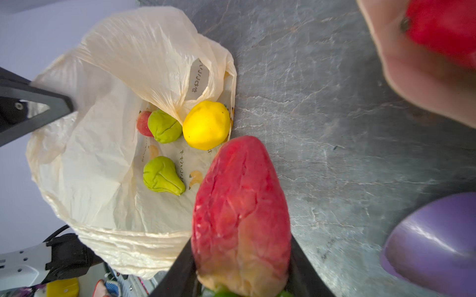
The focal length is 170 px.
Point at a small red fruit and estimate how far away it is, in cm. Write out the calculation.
Location: (143, 123)
Edges: (143, 111), (145, 135)
Span in pixels = √((145 − 143)² + (135 − 111)²) = 24 px
Real span ≈ 5.7 cm
Depth = focal length × real span / span in pixels = 170 × 5.7 / 24 = 40.4 cm
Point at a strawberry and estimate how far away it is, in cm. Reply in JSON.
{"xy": [242, 213], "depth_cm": 6.8}
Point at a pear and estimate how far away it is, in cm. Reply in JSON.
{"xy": [164, 125], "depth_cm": 32.9}
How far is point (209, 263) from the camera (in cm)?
6.6
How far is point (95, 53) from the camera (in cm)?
16.4
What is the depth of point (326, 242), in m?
0.19
